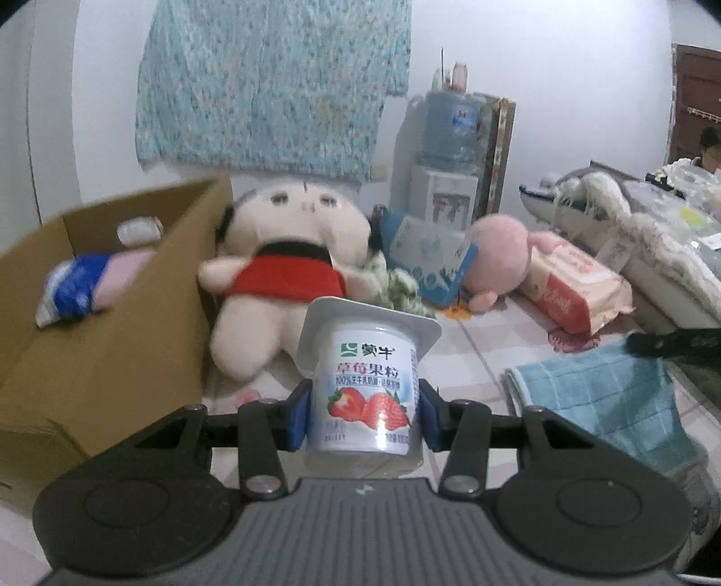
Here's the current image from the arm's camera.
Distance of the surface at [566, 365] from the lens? 0.26 m
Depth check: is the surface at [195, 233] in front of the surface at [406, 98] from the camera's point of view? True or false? true
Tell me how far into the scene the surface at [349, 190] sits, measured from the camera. 1.68 m
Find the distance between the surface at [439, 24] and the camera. 1.22 m
